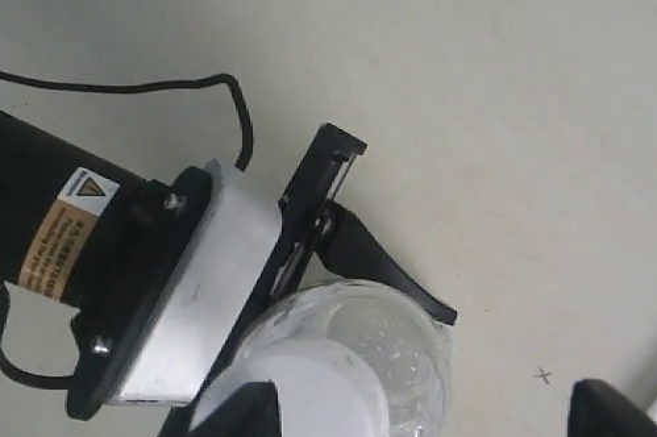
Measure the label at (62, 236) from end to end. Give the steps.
Actual size ~ 4.5 cm
Edge pixels: (34, 291), (96, 174)
Size in the image = sqrt((96 - 34)**2 + (291 - 174)**2) = 132 px
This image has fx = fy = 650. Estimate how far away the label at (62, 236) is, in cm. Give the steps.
Depth = focal length * actual size / size in the image = 650 * 4.5 / 132 = 22.2 cm
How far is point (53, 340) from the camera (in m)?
0.397
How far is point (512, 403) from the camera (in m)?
0.345
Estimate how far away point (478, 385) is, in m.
0.349
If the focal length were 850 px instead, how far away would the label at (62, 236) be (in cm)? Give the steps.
Depth = focal length * actual size / size in the image = 850 * 4.5 / 132 = 29.0 cm
